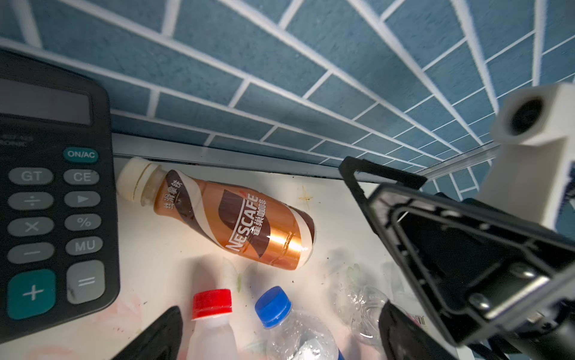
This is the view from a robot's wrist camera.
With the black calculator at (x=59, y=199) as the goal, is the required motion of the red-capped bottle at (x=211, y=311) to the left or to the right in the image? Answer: left
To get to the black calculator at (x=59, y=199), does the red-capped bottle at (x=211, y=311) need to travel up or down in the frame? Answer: up
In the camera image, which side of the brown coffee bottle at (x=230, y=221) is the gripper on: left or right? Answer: right
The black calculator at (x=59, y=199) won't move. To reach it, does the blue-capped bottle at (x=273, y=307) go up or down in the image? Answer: up
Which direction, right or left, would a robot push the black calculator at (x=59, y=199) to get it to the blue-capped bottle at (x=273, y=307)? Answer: right
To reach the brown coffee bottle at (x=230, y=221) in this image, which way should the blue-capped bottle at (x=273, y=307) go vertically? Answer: up
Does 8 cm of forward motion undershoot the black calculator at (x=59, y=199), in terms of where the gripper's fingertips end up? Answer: no
